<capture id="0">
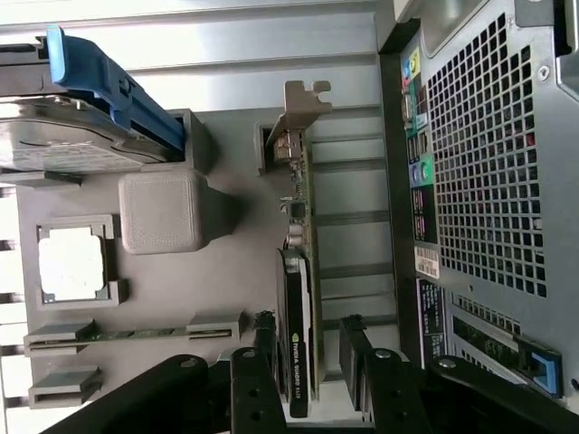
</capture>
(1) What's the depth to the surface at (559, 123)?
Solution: Roughly 11.5 cm
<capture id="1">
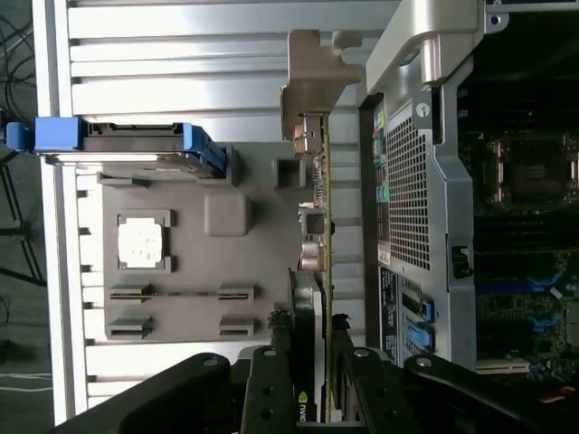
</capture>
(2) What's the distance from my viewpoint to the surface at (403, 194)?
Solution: Roughly 28.7 cm
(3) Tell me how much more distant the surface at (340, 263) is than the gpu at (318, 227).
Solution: Roughly 23.2 cm
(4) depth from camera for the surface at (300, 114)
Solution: Roughly 14.6 cm
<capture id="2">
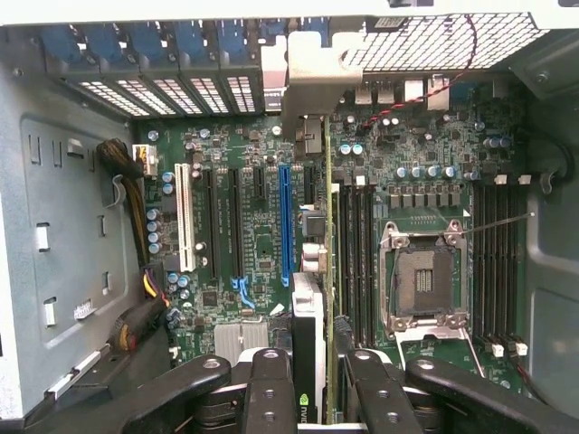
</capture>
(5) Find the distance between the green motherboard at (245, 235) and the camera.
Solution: Roughly 29.8 cm
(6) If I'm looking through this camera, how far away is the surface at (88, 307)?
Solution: Roughly 21.4 cm
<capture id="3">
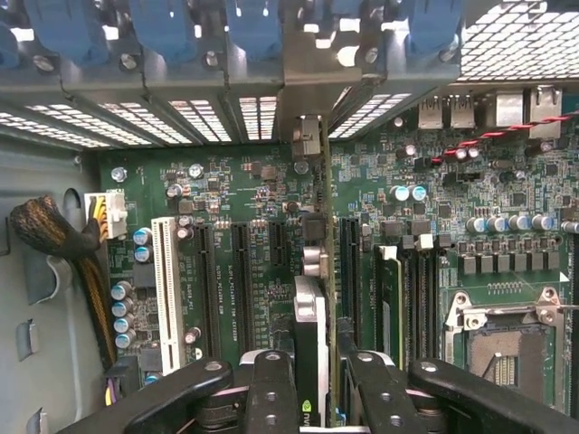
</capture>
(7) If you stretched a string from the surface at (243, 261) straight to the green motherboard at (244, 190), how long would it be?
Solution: Roughly 4.0 cm
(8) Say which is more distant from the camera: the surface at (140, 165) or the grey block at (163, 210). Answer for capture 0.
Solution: The surface at (140, 165)
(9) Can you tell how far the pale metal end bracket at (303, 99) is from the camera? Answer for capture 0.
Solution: Roughly 14.1 cm
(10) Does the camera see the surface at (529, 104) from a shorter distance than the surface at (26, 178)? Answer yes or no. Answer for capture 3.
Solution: No
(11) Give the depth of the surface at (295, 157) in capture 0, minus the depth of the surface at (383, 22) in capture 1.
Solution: -18.7 cm
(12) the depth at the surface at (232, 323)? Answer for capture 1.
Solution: Roughly 35.6 cm
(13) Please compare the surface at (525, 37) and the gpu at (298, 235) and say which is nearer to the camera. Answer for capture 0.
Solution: The surface at (525, 37)
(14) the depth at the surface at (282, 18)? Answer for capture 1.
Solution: Roughly 37.4 cm
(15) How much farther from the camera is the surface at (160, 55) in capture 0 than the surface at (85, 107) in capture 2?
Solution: 4.5 cm
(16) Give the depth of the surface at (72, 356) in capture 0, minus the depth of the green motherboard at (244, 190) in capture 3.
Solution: 6.0 cm
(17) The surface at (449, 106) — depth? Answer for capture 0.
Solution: Roughly 19.2 cm
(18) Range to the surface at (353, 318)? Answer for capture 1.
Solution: Roughly 38.1 cm
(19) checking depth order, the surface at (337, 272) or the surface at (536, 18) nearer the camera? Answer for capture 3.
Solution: The surface at (536, 18)
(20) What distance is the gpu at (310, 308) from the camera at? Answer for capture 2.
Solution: Roughly 13.2 cm
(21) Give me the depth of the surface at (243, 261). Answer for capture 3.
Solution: Roughly 20.0 cm
